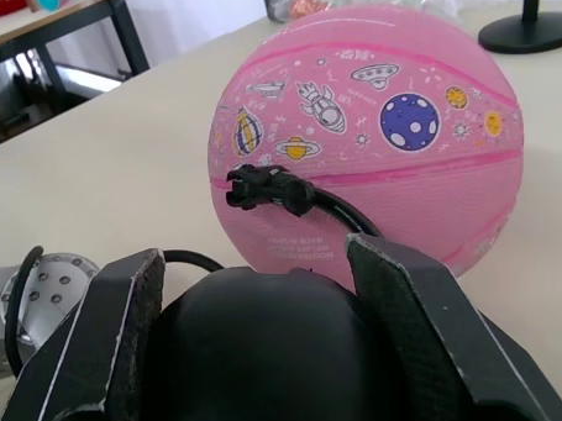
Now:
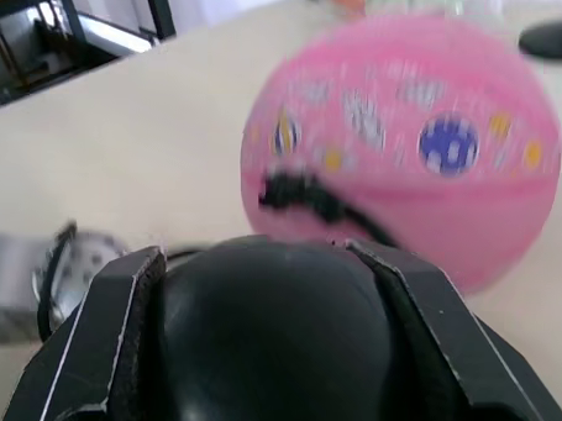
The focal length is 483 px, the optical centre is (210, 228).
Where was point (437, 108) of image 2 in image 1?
[394, 87]
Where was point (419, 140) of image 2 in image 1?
[380, 120]
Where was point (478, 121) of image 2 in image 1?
[436, 96]
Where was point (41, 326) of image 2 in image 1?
[9, 355]
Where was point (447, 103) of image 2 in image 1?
[403, 81]
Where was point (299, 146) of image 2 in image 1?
[262, 141]
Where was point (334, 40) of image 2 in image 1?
[285, 36]
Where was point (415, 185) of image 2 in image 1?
[380, 166]
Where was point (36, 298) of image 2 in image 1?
[3, 324]
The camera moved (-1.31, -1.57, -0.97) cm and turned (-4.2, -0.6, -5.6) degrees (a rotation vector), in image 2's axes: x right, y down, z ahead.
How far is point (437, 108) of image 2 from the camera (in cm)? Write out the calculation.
Match in image 1: (394, 87)
Lens distortion: small
Corrected for the turn = (394, 87) rotated by (4.2, 0.6, 5.6) degrees = (419, 67)
Shift in y = 67 - 108 = -41 px
Pixels from centre = 67 - 228 = -161 px
Depth = (focal length × move down - pixels from centre × move ahead) / shift = (483 × (-1.57) - (-161) × (-0.97)) / (-41) = (-758.31 - 156.17) / (-41) = -914.48 / (-41) = 22.3 cm
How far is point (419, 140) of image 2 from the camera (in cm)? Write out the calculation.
Match in image 1: (380, 120)
Lens distortion: small
Corrected for the turn = (380, 120) rotated by (4.2, 0.6, 5.6) degrees = (401, 100)
Shift in y = 100 - 140 = -40 px
Pixels from centre = 100 - 228 = -128 px
Depth = (focal length × move down - pixels from centre × move ahead) / shift = (483 × (-1.57) - (-128) × (-0.97)) / (-40) = (-758.31 - 124.16) / (-40) = -882.47 / (-40) = 22.1 cm
